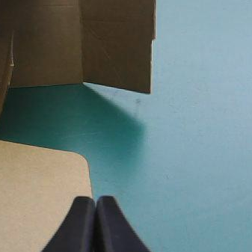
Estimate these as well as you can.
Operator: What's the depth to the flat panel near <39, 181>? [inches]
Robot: 13 in
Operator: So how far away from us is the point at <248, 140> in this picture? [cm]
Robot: 40 cm
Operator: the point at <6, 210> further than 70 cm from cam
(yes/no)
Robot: no
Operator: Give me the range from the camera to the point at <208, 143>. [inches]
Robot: 16 in
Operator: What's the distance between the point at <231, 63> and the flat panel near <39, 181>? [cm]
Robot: 33 cm
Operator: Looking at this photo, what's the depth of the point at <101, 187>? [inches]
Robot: 13 in
